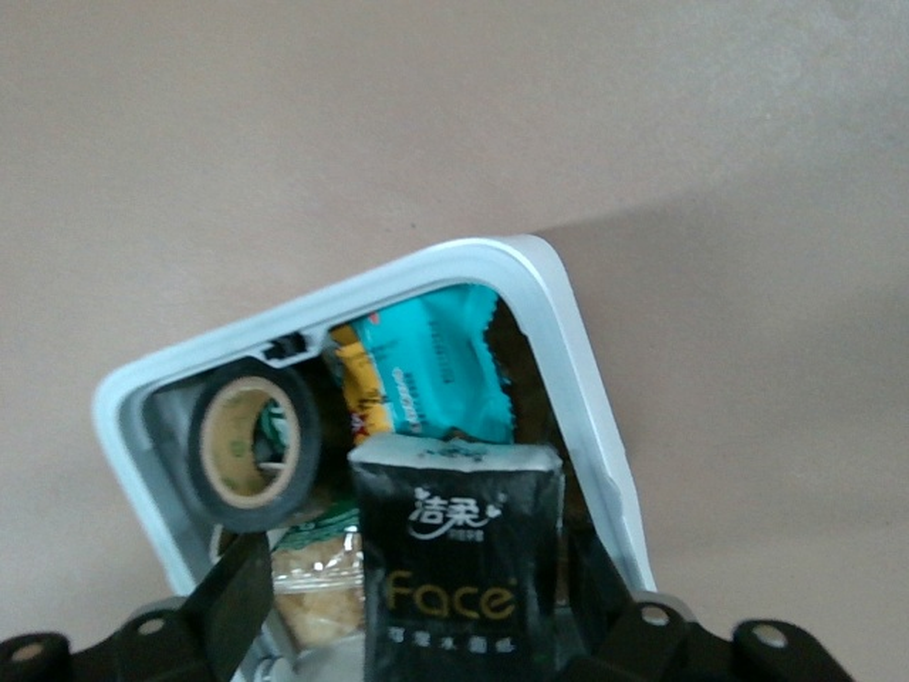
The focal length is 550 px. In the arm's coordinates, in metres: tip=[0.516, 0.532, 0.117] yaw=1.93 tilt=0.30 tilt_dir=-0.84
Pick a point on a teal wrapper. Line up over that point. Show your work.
Teal wrapper: at (433, 378)
Going straight down, the gripper lands at: (421, 543)
Error right in the image ≈ 0.006 m
Error up in the image ≈ 0.052 m
Image right, in the arm's axes = (cos(yaw), sin(yaw)) = (cos(1.93), sin(1.93)) = (-0.352, 0.936)
Image up, in the arm's axes = (-sin(yaw), cos(yaw)) = (-0.936, -0.352)
Move = error right × image right + error up × image up = 0.006 × (-0.352, 0.936) + 0.052 × (-0.936, -0.352) = (-0.051, -0.013) m
Target = tip + move = (0.516, 0.532) + (-0.051, -0.013) = (0.465, 0.519) m
Length of the move = √((-0.051)² + (-0.013)²) = 0.053 m
Lined up to begin with (within 0.02 m)? 0.053 ≥ 0.02, so no
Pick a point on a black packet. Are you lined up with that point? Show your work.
Black packet: at (455, 570)
Going straight down, the gripper lands at: (421, 543)
Error right in the image ≈ 0.017 m
Error up in the image ≈ 0.010 m (measured in the arm's xy plane; from this camera angle, the point appears below the landing spot)
Image right, in the arm's axes = (cos(yaw), sin(yaw)) = (cos(1.93), sin(1.93)) = (-0.352, 0.936)
Image up, in the arm's axes = (-sin(yaw), cos(yaw)) = (-0.936, -0.352)
Move = error right × image right + error up × image up = 0.017 × (-0.352, 0.936) + 0.010 × (-0.936, -0.352) = (-0.015, 0.012) m
Target = tip + move = (0.516, 0.532) + (-0.015, 0.012) = (0.501, 0.544) m
Length of the move = √((-0.015)² + 0.012²) = 0.019 m
Lined up (within 0.02 m)? 0.019 < 0.02, so yes
